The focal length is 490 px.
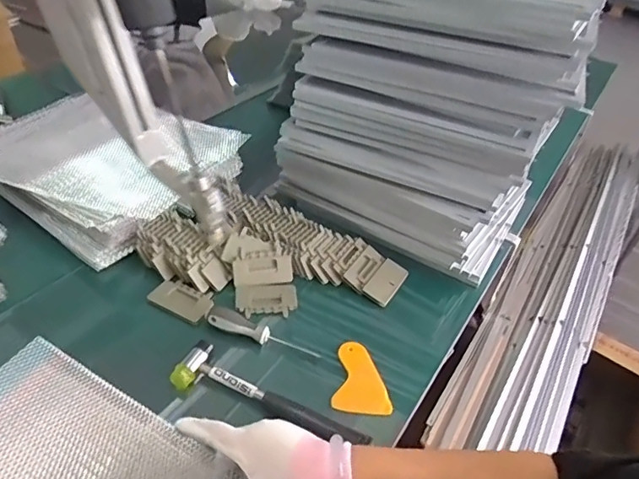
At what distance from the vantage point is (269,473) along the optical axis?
0.427 m

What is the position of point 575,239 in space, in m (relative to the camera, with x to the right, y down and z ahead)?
(0.560, 0.001, 1.064)

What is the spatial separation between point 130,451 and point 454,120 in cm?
53.1

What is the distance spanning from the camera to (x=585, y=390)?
1.106 meters

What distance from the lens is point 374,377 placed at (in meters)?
0.603

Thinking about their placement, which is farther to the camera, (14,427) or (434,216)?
(434,216)

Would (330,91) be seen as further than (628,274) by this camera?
No

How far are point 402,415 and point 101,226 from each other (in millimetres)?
650

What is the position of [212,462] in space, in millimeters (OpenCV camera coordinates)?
(-104, 217, 472)

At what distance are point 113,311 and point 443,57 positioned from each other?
625mm

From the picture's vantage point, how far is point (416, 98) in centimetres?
63.4

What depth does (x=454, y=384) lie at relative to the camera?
0.904 metres

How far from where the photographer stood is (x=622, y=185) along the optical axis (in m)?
1.258

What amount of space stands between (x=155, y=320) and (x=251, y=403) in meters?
0.316

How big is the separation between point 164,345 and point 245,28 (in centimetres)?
136.8

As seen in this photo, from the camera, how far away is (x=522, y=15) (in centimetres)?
50.6

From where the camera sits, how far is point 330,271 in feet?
2.365

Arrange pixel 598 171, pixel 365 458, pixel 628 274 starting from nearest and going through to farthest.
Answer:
pixel 365 458 → pixel 598 171 → pixel 628 274

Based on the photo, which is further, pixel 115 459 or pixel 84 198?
pixel 84 198

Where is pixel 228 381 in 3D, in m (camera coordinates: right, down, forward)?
(-0.107, 0.167, 0.571)

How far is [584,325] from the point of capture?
34.95 inches

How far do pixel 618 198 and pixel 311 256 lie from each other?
966mm

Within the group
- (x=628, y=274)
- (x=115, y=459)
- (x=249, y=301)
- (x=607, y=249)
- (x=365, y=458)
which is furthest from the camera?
(x=628, y=274)
